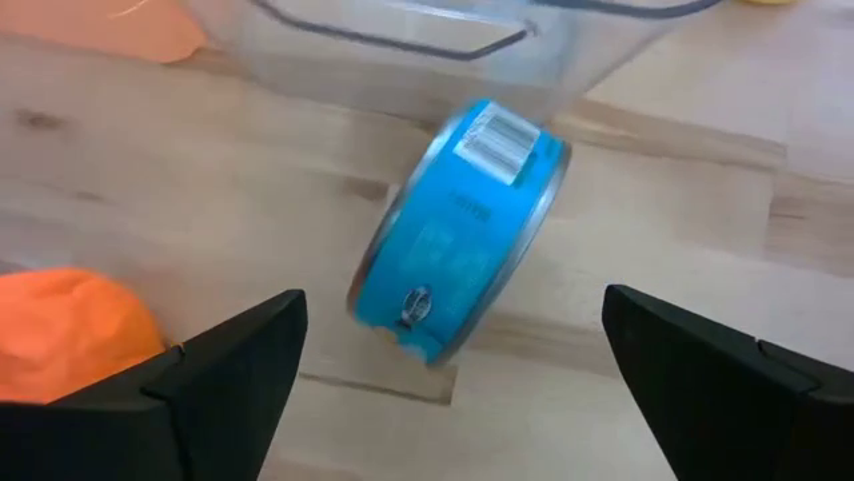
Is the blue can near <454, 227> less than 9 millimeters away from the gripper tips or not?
No
